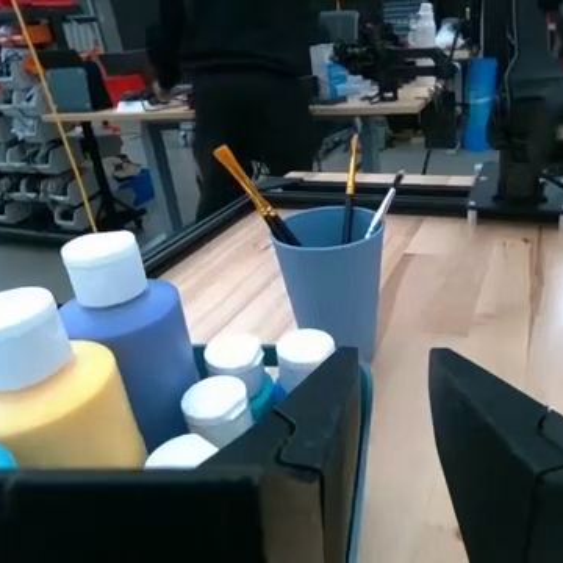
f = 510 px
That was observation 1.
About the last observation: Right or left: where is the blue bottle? left
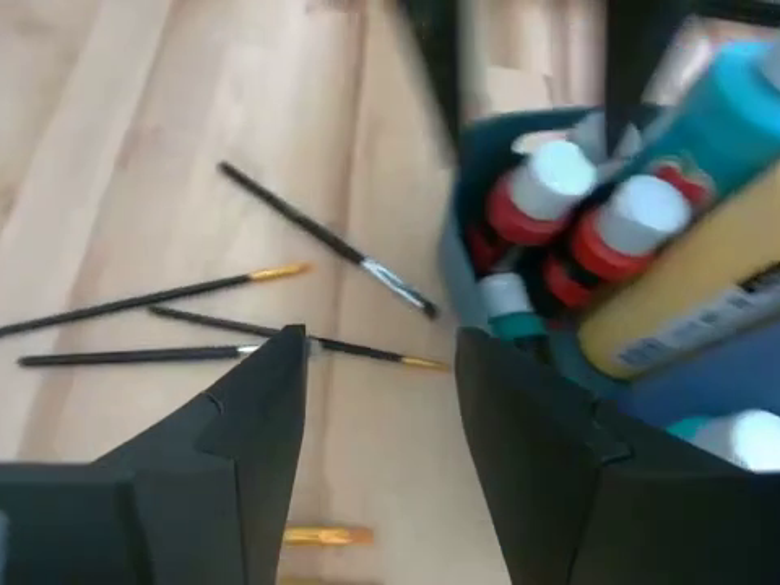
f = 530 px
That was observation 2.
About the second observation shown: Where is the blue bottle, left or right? right
